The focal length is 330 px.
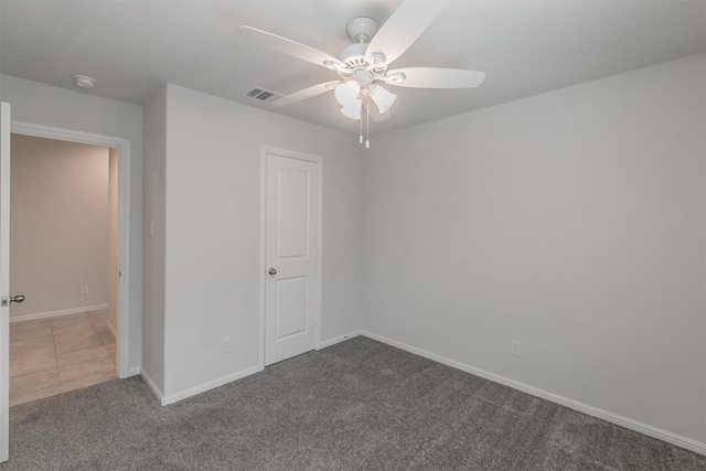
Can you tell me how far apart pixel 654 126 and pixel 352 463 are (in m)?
2.87

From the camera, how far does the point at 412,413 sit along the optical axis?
8.08 ft

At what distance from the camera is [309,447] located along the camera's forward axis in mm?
2088

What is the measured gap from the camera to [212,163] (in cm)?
276

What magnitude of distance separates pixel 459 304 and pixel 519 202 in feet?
3.61

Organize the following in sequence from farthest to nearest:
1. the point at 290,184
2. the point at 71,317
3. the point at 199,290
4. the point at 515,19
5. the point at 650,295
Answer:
1. the point at 71,317
2. the point at 290,184
3. the point at 199,290
4. the point at 650,295
5. the point at 515,19

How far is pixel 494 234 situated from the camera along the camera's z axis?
2971 mm

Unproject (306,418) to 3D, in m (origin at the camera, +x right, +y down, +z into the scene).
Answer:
(-0.33, 1.31, 2.38)

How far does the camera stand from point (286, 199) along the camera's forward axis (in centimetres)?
335

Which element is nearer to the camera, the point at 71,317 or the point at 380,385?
the point at 380,385

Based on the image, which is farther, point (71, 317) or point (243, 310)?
point (71, 317)

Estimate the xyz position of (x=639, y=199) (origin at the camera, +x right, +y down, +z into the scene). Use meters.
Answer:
(1.94, -0.25, 2.26)

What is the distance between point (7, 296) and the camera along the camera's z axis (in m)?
1.94

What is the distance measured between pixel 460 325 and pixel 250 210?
2.26 meters

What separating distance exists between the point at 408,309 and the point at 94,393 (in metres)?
2.90

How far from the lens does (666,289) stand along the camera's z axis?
2.17 m

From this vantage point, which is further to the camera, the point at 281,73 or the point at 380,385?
the point at 380,385

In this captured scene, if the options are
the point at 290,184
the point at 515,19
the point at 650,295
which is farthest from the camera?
the point at 290,184

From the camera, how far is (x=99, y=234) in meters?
5.11

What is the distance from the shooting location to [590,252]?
2.46 meters

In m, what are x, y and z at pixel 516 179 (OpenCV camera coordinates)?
(1.39, -0.48, 2.83)

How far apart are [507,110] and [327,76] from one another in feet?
5.17

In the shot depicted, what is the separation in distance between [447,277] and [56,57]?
11.3 ft
